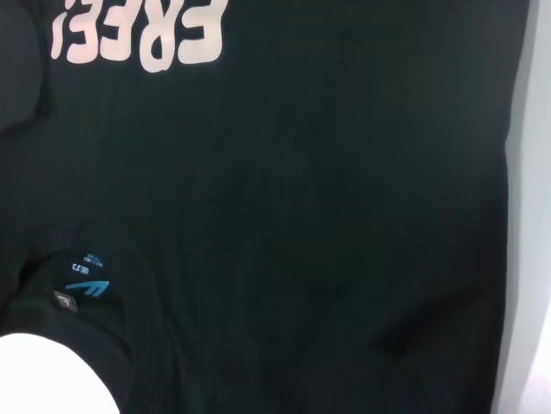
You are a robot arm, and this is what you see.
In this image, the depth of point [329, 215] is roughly 0.242 meters.
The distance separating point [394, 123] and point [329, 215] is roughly 0.050 meters.
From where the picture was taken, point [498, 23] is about 0.206 meters away.
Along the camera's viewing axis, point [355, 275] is 0.232 meters out.
